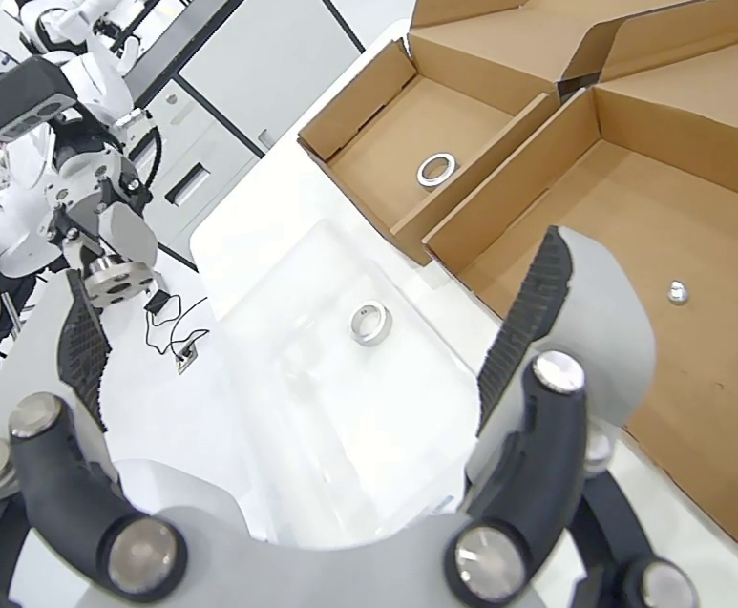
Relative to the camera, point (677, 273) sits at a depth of 0.375 m.
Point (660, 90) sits 0.384 m from the camera.
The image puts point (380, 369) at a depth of 0.489 m.
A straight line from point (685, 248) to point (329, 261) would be 0.384 m long.
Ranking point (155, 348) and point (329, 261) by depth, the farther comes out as point (155, 348).
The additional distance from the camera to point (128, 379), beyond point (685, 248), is 1.864 m.
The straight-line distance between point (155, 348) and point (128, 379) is 0.224 m.
